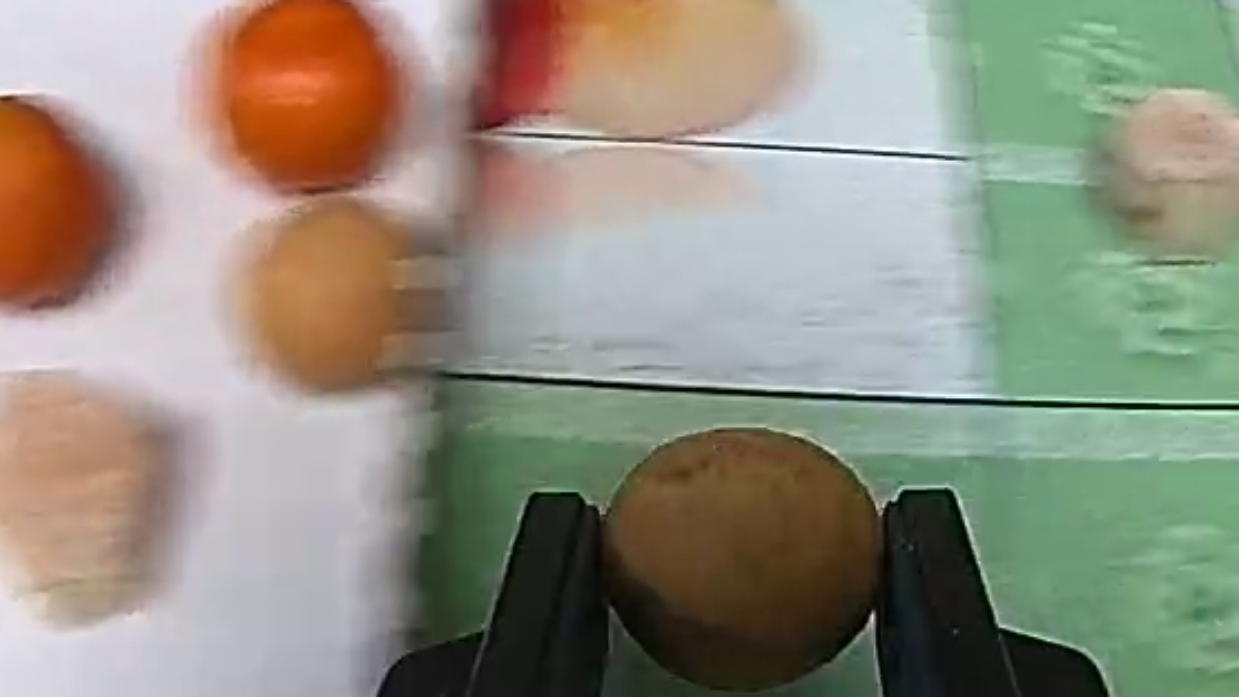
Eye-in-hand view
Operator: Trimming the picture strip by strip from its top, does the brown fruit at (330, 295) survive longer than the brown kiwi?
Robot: no
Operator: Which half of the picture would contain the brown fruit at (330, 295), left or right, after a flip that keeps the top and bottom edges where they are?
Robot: right
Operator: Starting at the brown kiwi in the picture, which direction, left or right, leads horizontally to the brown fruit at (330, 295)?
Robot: left
